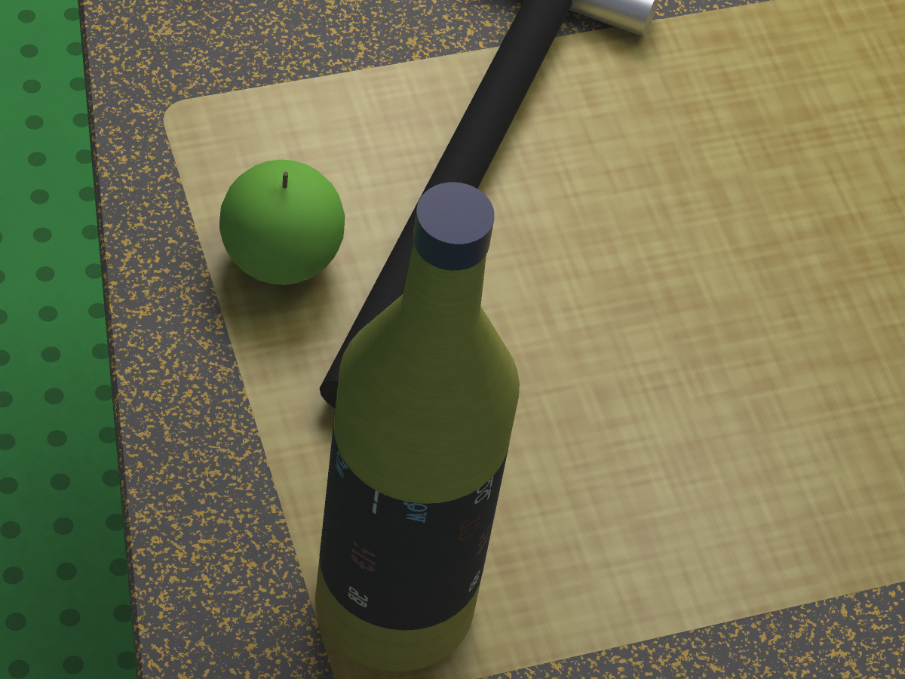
- Give me the range from the camera to the bottle seen at 418,451.
- 3.6 feet
- What distance is there between the bottle seen at 418,451 and the spot at pixel 738,608?
- 0.8 feet
- The spot at pixel 65,68 is how far from the camera?
- 7.3 feet
